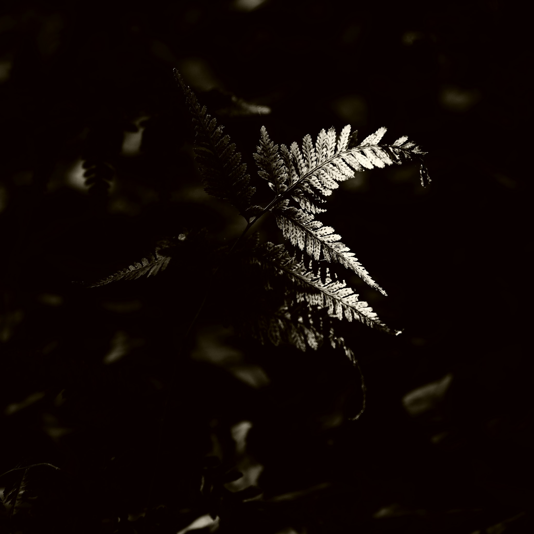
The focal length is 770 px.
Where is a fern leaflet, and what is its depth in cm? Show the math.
Pixel: (217, 157)
Edges: (175, 69), (245, 214)
Apparent size = sqrt((245 - 175)**2 + (214 - 69)**2) = 161 px
True size ~ 10.3 cm
Distance from the camera = focal length * true size / apparent size = 770 * 10.3 / 161 = 49.3 cm
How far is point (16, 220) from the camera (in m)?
0.66
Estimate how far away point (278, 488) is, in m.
0.67
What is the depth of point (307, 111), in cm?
67.2
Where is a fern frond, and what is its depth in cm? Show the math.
Pixel: (341, 161)
Edges: (286, 171), (421, 149)
Apparent size = sqrt((421 - 286)**2 + (171 - 149)**2) = 137 px
True size ~ 8.7 cm
Distance from the camera = focal length * true size / apparent size = 770 * 8.7 / 137 = 48.9 cm
